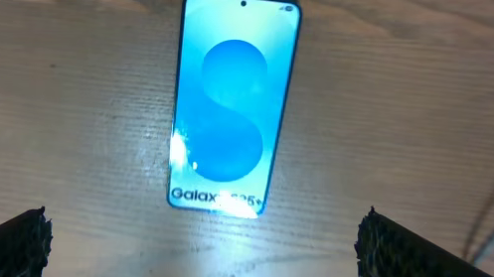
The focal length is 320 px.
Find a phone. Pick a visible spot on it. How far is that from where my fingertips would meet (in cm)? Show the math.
Where the fingertips would meet: pixel (202, 229), depth ≈ 9.5 cm
Phone: pixel (240, 26), depth ≈ 20.4 cm
Forward = object depth − fingertip depth = 20.4 − 9.5 = 10.9 cm
Right of the fingertips ≈ 2.2 cm
Down from the fingertips ≈ -9.0 cm
Straight-line distance = √(forward² + right² + down²) = √(10.9² + 2.2² + (-9.0)²) = 14.3 cm
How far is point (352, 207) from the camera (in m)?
0.26
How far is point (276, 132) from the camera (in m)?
0.23
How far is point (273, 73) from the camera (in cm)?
21.3
